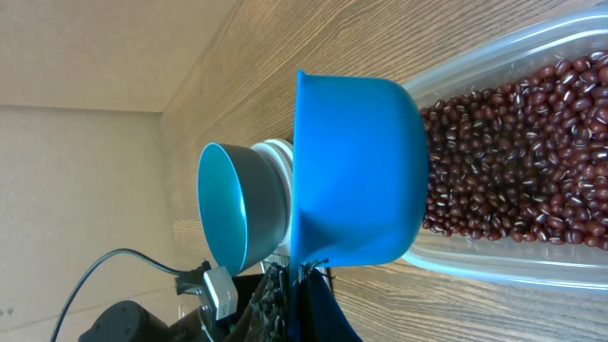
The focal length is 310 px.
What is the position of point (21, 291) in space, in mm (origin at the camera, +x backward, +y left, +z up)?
(-823, 754, -327)

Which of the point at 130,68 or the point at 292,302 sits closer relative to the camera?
the point at 292,302

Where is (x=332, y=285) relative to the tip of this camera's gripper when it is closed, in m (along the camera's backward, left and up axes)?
(-0.283, -0.038, -0.107)

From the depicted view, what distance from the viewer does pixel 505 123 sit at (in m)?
0.177

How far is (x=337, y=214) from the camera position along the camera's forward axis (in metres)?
0.090

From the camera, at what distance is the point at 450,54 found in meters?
0.233

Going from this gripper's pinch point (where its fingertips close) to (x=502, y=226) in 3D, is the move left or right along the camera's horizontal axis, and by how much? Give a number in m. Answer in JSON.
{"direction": "right", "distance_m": 0.121}

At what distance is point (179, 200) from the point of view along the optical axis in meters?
0.965

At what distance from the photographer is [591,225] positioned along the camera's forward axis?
0.490ft

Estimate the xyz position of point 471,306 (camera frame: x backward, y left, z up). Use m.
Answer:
(-0.238, -0.133, -0.107)

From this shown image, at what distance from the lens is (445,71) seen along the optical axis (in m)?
0.168

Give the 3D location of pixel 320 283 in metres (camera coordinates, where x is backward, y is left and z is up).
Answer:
(-0.079, -0.005, -0.029)

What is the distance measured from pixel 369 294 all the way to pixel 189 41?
576mm

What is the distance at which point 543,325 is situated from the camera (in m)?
0.200

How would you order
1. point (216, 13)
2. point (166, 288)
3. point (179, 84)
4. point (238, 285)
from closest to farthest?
point (238, 285), point (216, 13), point (179, 84), point (166, 288)

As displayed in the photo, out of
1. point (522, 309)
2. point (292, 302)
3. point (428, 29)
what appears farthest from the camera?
point (428, 29)

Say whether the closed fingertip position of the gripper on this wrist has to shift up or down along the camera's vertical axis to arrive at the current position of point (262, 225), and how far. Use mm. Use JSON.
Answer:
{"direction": "down", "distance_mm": 25}

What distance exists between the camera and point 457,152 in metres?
0.193

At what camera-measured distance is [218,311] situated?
1.037ft

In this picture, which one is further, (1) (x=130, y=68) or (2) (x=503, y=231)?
(1) (x=130, y=68)

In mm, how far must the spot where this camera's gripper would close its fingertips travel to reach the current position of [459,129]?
150

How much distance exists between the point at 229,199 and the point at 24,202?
73.9cm

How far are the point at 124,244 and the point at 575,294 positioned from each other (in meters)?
1.094

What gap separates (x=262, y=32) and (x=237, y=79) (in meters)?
0.108

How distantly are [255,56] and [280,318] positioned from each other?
1.562ft

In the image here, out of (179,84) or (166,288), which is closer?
(179,84)

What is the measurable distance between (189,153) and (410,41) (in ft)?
2.269
